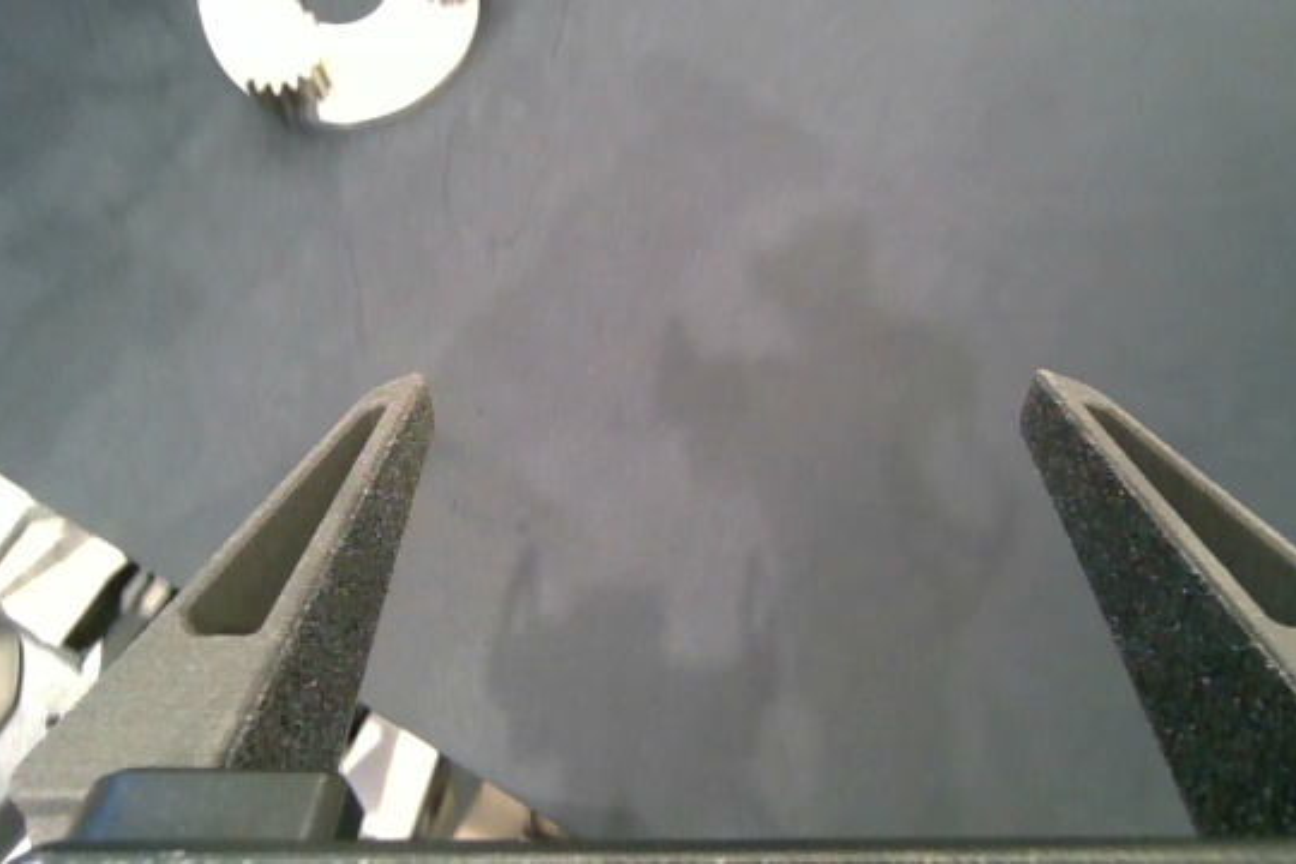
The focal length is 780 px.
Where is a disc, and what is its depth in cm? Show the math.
Position in the image: (397, 58)
Opposite edges: (219, 63), (459, 63)
Size in the image = 459 − 219 = 240 px
Actual size ≈ 11.7 cm
Depth = focal length × actual size ÷ size in the image = 780 × 11.7 ÷ 240 = 38.0 cm
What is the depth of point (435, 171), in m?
0.387
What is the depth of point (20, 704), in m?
0.380
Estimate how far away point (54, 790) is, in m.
0.061
